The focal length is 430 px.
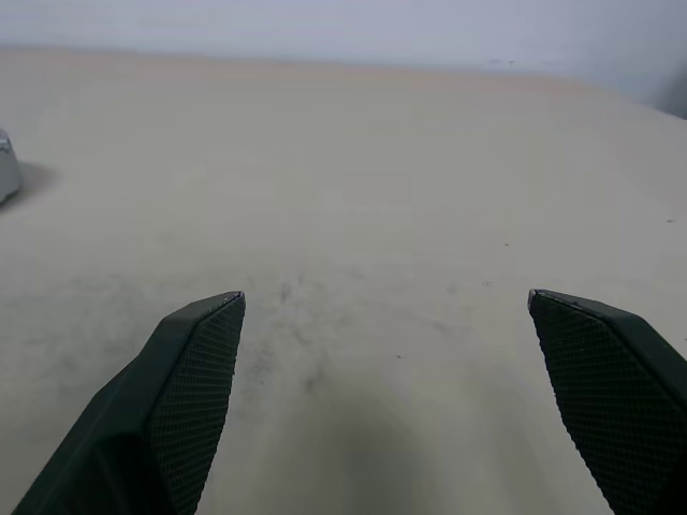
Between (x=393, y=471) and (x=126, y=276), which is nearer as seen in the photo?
(x=393, y=471)

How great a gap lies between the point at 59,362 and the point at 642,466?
16.0 centimetres

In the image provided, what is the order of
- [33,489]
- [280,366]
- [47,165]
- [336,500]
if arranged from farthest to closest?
[47,165] → [280,366] → [336,500] → [33,489]

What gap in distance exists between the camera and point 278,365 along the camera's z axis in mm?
149

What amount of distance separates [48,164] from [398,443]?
10.44 inches

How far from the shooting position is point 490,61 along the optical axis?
2.069ft

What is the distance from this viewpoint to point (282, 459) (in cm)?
11.9

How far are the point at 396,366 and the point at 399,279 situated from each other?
1.99 inches

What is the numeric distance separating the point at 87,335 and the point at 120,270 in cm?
3.8

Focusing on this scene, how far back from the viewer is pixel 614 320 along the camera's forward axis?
7.6 centimetres

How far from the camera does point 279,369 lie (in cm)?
14.7

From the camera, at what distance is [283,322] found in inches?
6.56

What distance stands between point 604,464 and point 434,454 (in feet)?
0.18

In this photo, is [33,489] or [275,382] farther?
[275,382]

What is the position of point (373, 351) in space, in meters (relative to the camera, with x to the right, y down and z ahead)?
(0.013, 0.035, 0.157)

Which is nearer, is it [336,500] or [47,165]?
[336,500]

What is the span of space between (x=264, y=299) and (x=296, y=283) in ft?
0.05

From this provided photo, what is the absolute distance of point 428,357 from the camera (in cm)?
15.5

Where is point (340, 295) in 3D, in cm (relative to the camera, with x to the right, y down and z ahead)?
(0.1, 1.6, 18.1)

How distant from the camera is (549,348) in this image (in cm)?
9.4

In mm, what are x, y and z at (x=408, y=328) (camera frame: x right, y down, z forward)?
(28, 28, 167)

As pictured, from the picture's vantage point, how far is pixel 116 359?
144mm

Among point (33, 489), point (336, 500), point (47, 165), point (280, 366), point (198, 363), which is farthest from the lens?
point (47, 165)
